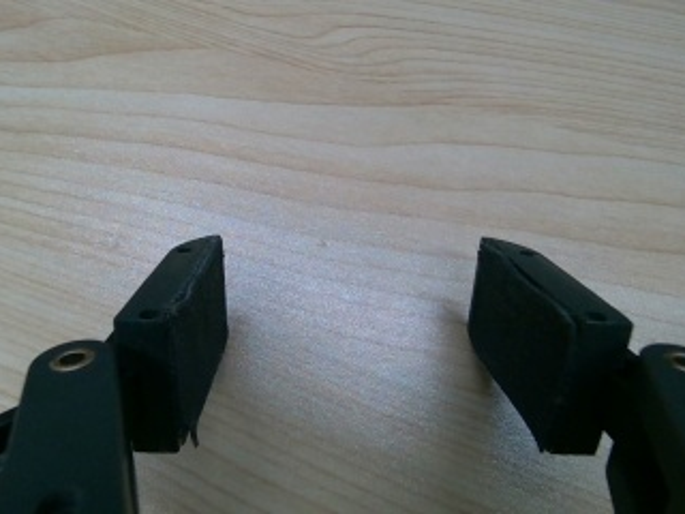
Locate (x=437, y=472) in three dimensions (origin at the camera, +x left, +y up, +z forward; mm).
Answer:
(-19, -43, 94)

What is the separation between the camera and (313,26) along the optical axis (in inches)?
6.33

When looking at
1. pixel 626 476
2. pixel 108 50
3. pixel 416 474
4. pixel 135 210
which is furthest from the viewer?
pixel 108 50

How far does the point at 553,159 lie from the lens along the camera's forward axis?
0.447 ft

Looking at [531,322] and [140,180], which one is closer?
[531,322]

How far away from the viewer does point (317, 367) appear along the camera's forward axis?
102 mm

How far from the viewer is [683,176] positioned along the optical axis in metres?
0.14

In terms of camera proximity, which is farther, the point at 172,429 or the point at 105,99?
the point at 105,99

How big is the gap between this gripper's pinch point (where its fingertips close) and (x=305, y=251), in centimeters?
1.4

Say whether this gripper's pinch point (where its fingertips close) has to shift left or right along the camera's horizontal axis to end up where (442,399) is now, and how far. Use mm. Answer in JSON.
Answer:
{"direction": "right", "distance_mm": 20}

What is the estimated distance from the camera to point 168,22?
0.16 m

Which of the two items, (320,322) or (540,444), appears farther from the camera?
(320,322)

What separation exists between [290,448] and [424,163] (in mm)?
83

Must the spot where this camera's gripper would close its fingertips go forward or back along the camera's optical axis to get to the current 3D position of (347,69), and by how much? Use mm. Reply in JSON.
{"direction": "forward", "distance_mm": 38}

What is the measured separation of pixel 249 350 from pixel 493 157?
0.285 ft

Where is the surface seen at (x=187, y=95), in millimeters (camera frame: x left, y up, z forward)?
(48, 50, 141)

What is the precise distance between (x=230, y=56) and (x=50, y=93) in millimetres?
57

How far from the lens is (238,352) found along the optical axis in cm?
10.3

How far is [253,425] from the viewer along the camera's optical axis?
0.313 ft

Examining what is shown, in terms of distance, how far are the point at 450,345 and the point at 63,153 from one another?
0.12 meters

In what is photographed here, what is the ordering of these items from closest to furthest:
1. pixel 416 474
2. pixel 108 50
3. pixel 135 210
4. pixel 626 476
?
1. pixel 626 476
2. pixel 416 474
3. pixel 135 210
4. pixel 108 50

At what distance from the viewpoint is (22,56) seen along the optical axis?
0.479 feet

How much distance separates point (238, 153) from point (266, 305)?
48mm

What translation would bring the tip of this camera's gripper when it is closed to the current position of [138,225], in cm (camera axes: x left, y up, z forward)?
(5.4, 1.4, 0.4)

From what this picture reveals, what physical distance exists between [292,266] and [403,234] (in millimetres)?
30

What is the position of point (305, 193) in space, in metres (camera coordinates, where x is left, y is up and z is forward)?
(0.010, 0.017, 0.125)

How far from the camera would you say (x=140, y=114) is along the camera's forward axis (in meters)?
0.14
